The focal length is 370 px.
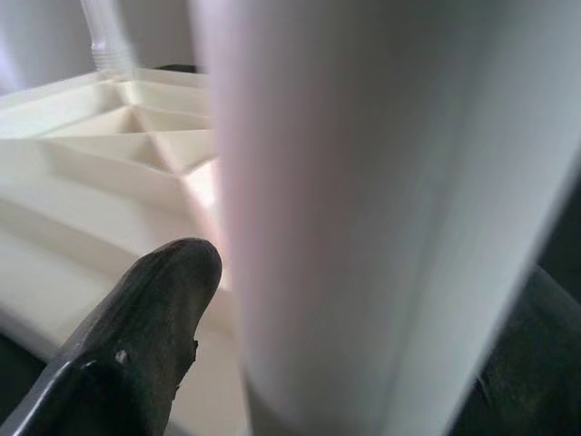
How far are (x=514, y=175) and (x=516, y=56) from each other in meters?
0.018

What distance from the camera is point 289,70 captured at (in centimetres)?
6.0

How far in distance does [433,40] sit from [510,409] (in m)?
0.061

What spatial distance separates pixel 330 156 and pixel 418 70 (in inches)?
0.64

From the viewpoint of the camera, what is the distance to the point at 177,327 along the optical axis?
72mm

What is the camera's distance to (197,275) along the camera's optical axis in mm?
81

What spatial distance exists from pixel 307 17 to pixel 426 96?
22 millimetres

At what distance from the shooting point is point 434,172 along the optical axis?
5.0 centimetres

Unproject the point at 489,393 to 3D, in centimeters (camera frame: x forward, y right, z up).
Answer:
(6.4, 3.5, -3.2)

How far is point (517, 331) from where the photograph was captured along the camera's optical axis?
63 millimetres

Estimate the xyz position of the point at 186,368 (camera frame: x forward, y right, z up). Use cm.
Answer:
(8.3, -2.3, -3.5)

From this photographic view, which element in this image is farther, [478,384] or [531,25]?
[478,384]

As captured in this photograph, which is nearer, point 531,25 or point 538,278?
point 531,25

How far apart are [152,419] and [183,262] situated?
0.029m

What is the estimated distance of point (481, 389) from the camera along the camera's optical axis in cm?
6.5

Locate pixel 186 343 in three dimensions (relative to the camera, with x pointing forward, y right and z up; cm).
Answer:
(7.6, -2.2, -2.7)

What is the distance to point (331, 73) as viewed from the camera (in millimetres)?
52

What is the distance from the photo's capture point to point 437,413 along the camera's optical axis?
2.58 inches

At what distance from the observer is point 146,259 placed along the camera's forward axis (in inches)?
3.07

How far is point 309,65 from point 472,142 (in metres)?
0.026
